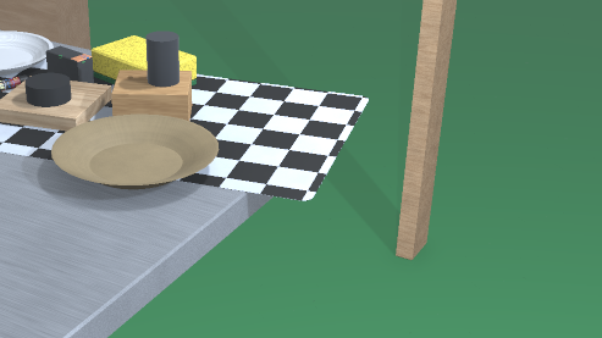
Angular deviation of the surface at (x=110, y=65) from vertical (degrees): 1
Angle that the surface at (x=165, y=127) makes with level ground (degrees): 26
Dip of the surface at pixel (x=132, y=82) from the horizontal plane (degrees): 0
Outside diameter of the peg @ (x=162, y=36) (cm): 3
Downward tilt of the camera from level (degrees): 26
